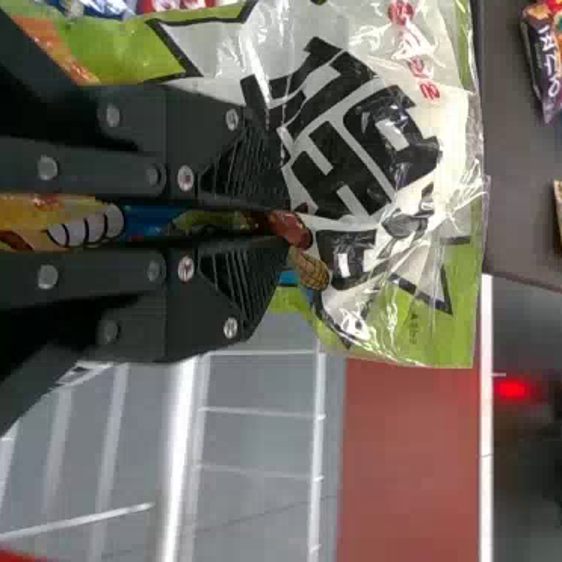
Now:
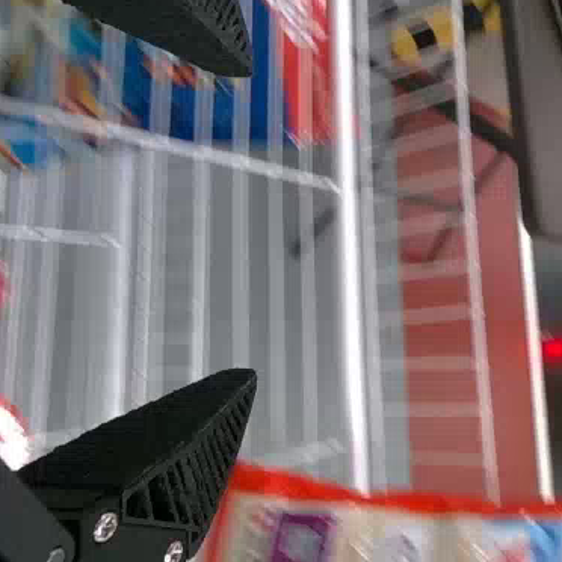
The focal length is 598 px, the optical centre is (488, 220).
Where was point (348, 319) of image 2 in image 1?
hidden
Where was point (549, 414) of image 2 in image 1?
[496, 459]
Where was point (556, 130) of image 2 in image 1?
[514, 164]
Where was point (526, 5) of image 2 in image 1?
[493, 32]
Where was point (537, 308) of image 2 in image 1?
[493, 347]
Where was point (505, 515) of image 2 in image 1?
out of view
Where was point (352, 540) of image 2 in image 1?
out of view
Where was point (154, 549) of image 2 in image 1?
on the gripper
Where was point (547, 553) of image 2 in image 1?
out of view
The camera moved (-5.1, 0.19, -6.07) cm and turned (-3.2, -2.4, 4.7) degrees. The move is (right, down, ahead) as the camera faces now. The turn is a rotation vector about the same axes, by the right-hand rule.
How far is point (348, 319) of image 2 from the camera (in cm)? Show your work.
Same point in image 1: hidden, so can't triangulate
Depth ≈ 38.4 cm
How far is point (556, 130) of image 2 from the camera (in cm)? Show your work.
Same point in image 1: (514, 164)
Lens distortion: small
Corrected for the turn = (514, 164) rotated by (3.2, 2.4, -4.7) degrees = (533, 127)
Shift in x = 533 - 556 = -23 px
Pixels from centre = 533 - 488 = 45 px
Depth = (focal length * move right - pixels from centre * move ahead) / shift = (598 * (-5.1) - 45 * (-6.07)) / (-23) = (-3049.8 - (-273.15)) / (-23) = -2776.65 / (-23) = 120.7 cm
